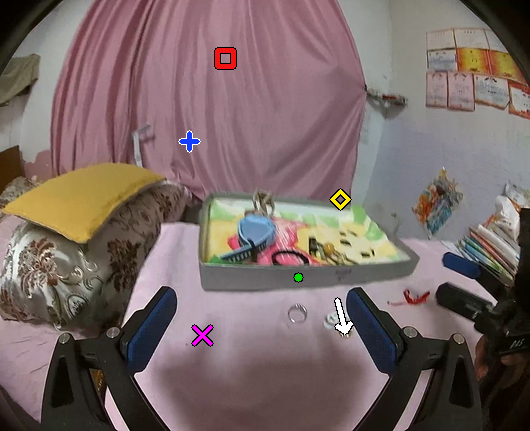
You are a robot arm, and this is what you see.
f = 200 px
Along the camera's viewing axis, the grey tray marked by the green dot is 0.218 m out.
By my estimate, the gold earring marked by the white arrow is 0.184 m from the camera.
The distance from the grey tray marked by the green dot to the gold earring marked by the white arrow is 0.080 m.
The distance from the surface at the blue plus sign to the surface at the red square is 0.609 m.
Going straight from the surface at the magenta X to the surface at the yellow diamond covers 1.514 m.
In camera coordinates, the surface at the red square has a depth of 0.930 m.
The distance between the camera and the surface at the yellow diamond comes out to 1.479 m.
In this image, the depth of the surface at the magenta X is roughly 0.160 m.
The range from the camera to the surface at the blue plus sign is 1.167 m.
